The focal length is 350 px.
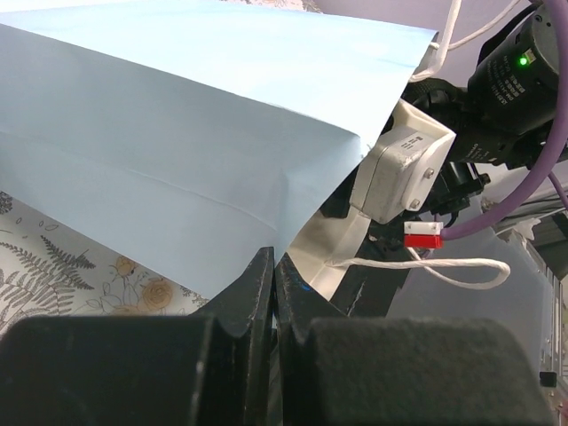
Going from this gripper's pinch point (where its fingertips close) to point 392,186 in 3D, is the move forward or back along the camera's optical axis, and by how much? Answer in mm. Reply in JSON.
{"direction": "forward", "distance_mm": 24}

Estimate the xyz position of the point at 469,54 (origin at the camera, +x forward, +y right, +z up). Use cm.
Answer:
(61.4, 34.3, 28.8)

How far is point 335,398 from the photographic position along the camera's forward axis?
0.03 metres

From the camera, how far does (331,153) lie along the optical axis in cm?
12.0

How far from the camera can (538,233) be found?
2.981 feet

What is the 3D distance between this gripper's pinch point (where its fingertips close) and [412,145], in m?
0.09

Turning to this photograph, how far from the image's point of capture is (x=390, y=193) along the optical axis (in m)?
0.18

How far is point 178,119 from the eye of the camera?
0.15m

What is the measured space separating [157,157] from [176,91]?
0.115 ft

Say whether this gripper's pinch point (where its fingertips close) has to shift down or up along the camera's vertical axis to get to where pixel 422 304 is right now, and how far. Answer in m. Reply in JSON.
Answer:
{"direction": "down", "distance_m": 0.119}

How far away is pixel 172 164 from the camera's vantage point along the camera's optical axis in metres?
0.16

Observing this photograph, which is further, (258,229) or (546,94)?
(546,94)

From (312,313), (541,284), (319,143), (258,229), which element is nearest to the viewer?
(312,313)

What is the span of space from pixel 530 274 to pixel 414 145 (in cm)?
80.8

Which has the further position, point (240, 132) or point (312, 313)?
point (240, 132)

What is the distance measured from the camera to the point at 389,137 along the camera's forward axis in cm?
18.0

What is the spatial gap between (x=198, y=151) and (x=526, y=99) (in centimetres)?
19.5

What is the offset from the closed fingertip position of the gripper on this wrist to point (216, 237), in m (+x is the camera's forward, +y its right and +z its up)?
(0.016, -0.027, 0.008)

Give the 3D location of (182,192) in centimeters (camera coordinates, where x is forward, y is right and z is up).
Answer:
(16.6, -4.5, 1.1)

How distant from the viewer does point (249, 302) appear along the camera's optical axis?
88mm

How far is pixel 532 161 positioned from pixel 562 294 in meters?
0.78

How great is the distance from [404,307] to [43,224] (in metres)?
0.46

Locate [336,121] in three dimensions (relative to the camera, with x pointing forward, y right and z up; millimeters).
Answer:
(118, 20, 32)

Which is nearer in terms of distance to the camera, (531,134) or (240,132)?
(240,132)

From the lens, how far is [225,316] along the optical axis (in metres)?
0.08

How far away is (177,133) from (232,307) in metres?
0.10

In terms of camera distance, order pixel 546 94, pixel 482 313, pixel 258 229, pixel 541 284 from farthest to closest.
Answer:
pixel 541 284, pixel 482 313, pixel 546 94, pixel 258 229
